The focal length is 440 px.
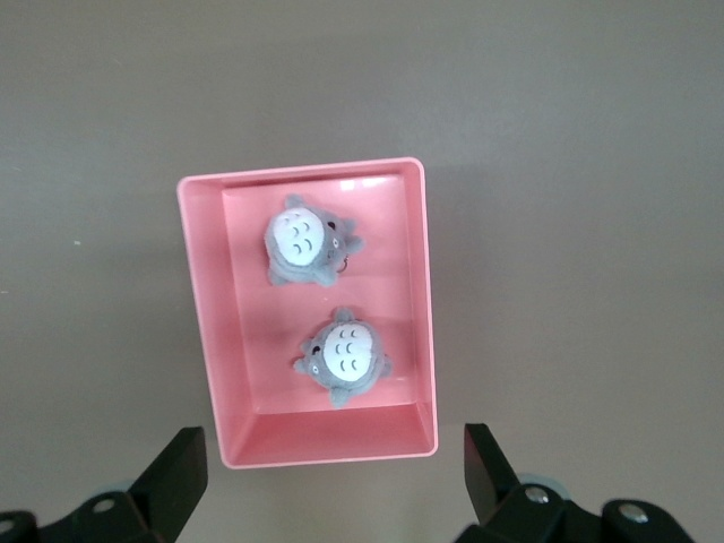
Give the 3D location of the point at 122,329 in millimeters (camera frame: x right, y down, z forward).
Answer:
(-312, 73, 561)

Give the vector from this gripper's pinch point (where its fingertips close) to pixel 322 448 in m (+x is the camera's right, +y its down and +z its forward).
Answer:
(-0.037, 0.143, 0.340)

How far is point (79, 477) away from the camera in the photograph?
1.978 ft

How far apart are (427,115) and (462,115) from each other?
40 mm

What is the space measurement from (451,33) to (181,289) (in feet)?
1.447

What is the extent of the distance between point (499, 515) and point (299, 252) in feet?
1.268

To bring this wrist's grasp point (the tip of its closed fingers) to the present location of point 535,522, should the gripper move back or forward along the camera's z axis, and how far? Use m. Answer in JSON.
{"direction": "back", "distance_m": 0.069}

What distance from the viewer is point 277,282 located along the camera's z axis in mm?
527

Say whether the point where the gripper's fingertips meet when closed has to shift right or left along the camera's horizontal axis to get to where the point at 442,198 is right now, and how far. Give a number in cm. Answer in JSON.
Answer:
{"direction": "right", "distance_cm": 10.4}

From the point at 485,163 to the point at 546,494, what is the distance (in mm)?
459

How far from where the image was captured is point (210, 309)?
0.478 m

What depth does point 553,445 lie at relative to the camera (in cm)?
58.2

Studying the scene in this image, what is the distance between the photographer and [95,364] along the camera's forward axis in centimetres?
57.1

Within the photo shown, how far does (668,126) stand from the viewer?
500 mm

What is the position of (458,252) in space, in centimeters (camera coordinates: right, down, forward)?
(11.5, -2.5, 53.4)

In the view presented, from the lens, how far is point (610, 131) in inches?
19.78

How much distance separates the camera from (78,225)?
535 millimetres

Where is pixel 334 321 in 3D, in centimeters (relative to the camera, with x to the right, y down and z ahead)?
(-3.8, 6.1, 55.4)

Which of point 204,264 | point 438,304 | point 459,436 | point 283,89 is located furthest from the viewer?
point 459,436

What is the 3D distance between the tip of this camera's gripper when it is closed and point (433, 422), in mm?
345

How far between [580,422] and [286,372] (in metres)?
0.394

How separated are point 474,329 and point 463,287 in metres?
0.057

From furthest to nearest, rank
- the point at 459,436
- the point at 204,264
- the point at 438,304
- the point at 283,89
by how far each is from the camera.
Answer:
1. the point at 459,436
2. the point at 438,304
3. the point at 283,89
4. the point at 204,264

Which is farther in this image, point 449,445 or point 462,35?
point 449,445

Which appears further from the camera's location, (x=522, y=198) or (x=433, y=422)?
(x=522, y=198)

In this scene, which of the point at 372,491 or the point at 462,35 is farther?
the point at 372,491

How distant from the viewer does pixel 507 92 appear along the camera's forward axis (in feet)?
1.629
